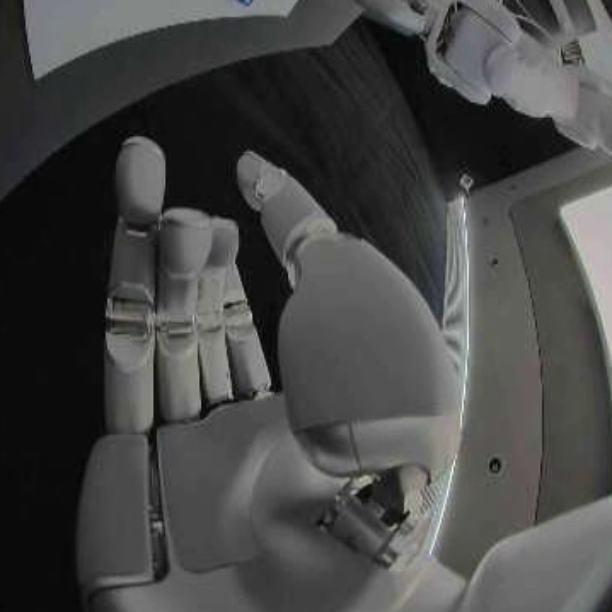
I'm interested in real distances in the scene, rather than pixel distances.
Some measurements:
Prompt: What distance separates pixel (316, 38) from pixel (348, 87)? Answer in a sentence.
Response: The real-world distance between pixel (316, 38) and pixel (348, 87) is approximately 104 centimeters.

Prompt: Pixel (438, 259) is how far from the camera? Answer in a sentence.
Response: As far as I can tell, pixel (438, 259) is 189 centimeters from the camera.

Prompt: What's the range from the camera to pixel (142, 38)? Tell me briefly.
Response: The distance from the camera to pixel (142, 38) is 12 centimeters.

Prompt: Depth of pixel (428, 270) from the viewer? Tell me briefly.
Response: Pixel (428, 270) is at a depth of 166 centimeters.

